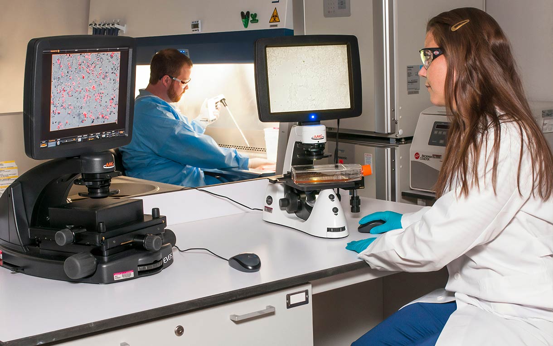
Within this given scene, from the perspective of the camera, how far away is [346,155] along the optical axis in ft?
9.41

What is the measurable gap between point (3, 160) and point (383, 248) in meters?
1.33

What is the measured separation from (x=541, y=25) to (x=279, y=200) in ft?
5.44

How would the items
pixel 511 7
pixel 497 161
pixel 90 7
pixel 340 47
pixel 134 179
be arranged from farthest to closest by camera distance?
1. pixel 90 7
2. pixel 511 7
3. pixel 134 179
4. pixel 340 47
5. pixel 497 161

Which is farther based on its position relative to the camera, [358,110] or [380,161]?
[380,161]

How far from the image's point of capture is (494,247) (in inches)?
58.0

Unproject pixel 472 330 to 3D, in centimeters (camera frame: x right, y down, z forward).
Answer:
(47, 38, 142)

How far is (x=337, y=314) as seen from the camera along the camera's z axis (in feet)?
8.17

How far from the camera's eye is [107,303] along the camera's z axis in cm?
136

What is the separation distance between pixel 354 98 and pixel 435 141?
0.56 meters

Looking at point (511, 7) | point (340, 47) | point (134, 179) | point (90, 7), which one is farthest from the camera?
point (90, 7)

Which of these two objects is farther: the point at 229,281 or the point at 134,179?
the point at 134,179

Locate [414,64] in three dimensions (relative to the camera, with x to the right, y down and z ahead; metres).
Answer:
(0.61, -0.48, 2.61)

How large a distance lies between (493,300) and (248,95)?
2150mm

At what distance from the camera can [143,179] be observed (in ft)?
8.93

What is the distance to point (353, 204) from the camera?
6.66ft

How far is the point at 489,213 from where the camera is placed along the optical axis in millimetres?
1405

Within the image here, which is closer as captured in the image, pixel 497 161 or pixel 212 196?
pixel 497 161

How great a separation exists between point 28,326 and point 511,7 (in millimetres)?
2619

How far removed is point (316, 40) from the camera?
6.62 feet

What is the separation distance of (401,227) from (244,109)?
1.71 meters

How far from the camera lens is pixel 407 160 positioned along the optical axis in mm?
2658

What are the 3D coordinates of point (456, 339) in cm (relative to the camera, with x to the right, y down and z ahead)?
(43, 40, 141)
